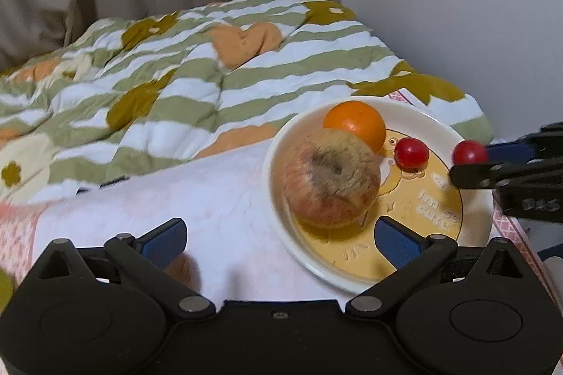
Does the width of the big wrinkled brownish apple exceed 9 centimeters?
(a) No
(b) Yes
a

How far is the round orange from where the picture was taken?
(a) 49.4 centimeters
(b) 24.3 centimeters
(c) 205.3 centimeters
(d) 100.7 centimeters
b

